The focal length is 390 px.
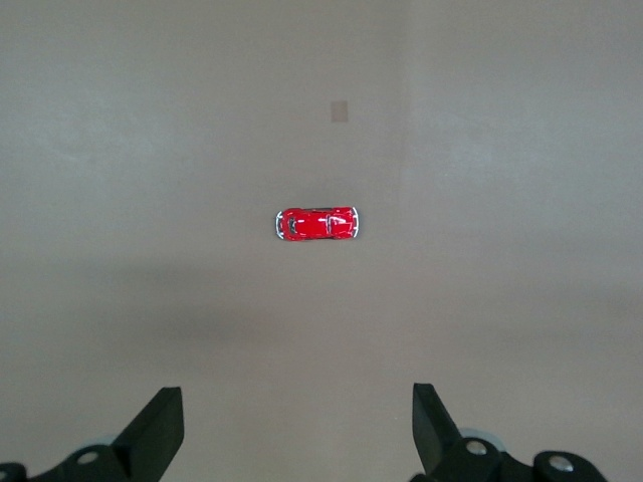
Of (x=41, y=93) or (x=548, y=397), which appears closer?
(x=41, y=93)

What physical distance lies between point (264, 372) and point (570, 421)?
482mm

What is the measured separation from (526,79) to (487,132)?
9.0 centimetres

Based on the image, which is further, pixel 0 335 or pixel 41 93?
pixel 0 335

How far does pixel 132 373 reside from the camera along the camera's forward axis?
0.594m

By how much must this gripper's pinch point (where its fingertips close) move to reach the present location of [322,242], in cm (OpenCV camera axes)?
(0.6, -6.6, 41.0)

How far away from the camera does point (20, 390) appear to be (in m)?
0.596

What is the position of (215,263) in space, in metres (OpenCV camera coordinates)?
(-0.162, 0.027, 0.577)

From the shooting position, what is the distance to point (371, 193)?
56.7 cm

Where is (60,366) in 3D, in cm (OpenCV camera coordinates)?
(-40.5, 18.5, 59.2)

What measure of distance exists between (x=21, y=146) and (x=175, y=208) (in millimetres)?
237

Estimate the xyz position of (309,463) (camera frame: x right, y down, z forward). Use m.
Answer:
(-0.023, 0.345, 0.611)

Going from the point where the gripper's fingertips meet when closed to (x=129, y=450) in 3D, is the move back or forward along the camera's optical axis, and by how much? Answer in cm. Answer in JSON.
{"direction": "back", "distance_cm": 5.1}

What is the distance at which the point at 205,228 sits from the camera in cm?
57.2

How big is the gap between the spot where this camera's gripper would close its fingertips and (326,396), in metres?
0.468

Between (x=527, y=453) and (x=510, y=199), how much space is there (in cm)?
40.0

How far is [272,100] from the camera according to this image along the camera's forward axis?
0.552 meters

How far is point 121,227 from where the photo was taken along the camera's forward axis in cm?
57.1

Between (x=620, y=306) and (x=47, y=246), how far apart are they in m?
0.865

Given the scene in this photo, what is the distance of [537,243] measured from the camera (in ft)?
1.886

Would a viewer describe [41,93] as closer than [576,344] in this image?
Yes

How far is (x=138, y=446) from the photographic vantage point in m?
0.115

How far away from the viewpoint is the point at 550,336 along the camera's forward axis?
0.589 metres

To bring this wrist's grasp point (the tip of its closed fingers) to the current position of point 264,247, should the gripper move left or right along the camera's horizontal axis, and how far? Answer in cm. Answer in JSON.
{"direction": "left", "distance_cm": 7.8}

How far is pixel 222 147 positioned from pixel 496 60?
0.409m
